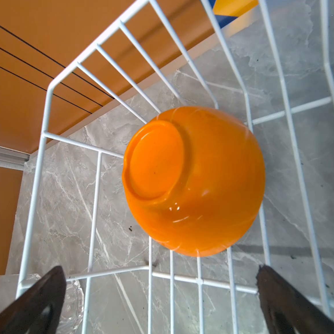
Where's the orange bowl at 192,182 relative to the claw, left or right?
Right, judging by the image.
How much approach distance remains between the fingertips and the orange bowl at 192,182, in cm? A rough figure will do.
Roughly 4 cm.
